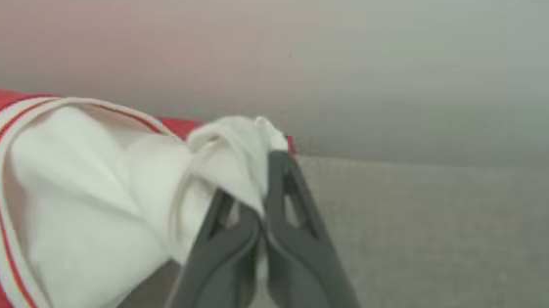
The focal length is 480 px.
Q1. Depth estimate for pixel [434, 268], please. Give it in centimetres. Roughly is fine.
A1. The camera is 22 cm from pixel [434, 268].

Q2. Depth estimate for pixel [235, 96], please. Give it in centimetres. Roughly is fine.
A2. The camera is 41 cm from pixel [235, 96].

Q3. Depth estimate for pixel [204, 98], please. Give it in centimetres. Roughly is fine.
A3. The camera is 41 cm from pixel [204, 98].

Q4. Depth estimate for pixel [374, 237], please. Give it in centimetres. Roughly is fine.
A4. The camera is 23 cm from pixel [374, 237].

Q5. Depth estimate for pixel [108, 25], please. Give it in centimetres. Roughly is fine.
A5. The camera is 35 cm from pixel [108, 25].

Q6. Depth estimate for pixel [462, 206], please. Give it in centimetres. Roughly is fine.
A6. The camera is 25 cm from pixel [462, 206].

